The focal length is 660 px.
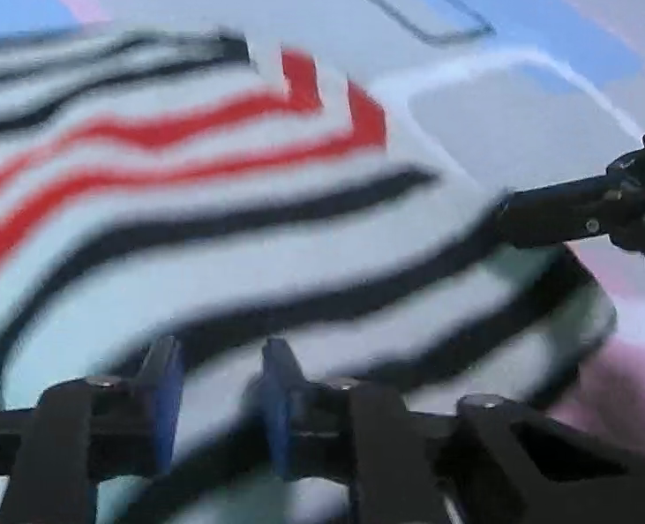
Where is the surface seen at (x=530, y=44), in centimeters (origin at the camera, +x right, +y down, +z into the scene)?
(19.8, -19.5, 55.5)

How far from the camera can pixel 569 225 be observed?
0.218 meters

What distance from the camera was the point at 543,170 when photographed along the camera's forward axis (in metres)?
0.408

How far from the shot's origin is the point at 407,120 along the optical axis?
403 millimetres

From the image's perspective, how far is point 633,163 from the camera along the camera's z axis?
21.8 centimetres

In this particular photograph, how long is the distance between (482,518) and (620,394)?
0.745 feet

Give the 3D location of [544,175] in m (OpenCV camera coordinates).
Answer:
(0.148, -0.054, 0.406)

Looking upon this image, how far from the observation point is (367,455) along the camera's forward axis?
8.1cm

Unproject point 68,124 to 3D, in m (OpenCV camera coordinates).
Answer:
(-0.101, -0.054, 0.241)

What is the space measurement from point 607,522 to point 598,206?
0.162 metres

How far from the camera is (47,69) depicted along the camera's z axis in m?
0.267

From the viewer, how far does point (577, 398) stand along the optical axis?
0.875 feet

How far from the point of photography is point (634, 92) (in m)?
0.556

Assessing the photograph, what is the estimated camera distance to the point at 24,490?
67 mm
